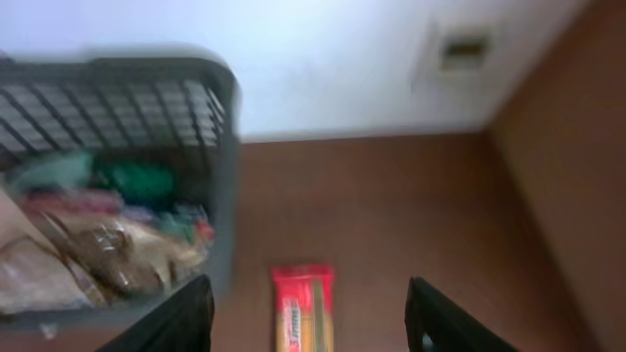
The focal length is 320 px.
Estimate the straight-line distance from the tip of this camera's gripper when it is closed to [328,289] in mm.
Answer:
422

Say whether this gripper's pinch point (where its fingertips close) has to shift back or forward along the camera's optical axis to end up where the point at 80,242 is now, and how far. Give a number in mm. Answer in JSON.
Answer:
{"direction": "forward", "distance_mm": 256}

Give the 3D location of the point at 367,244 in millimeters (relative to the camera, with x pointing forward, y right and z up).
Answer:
(564, 102, -123)

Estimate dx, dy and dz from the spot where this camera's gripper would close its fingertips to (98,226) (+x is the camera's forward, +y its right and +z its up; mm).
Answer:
(263, -241, -23)

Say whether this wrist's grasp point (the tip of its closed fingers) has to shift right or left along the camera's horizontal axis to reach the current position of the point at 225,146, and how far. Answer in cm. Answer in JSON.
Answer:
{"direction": "left", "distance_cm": 8.3}

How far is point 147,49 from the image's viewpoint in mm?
465

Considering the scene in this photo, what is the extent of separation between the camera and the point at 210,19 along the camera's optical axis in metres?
0.439

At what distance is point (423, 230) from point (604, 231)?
0.266m

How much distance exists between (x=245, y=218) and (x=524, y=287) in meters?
0.503

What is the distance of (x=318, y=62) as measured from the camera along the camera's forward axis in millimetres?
526

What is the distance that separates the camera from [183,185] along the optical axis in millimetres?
528

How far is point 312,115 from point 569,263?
1.746ft

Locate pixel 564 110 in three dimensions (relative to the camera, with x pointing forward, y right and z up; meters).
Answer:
(0.537, 0.435, 0.110)

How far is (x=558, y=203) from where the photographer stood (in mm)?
562

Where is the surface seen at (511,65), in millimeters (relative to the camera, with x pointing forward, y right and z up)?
(587, 375, 206)

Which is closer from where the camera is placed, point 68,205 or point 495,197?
point 68,205

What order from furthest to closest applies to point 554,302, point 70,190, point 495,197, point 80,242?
point 495,197 → point 554,302 → point 70,190 → point 80,242

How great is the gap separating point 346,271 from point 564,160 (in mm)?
422

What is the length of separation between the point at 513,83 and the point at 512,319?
17.47 inches

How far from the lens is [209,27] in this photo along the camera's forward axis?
45.0cm

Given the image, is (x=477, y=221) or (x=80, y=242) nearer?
(x=80, y=242)

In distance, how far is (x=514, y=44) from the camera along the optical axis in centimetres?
54.7

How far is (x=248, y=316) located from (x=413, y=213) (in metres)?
0.344

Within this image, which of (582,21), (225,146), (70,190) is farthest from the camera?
(582,21)

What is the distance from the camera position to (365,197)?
24.21 inches

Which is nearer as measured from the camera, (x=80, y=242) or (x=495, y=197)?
(x=80, y=242)

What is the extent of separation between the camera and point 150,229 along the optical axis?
0.373 m
